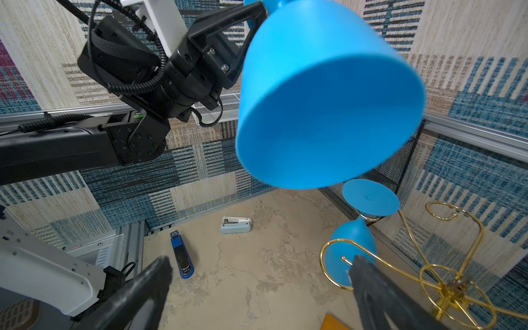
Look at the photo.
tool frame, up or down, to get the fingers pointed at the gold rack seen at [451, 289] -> down
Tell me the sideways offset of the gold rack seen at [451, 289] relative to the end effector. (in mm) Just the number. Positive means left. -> -194
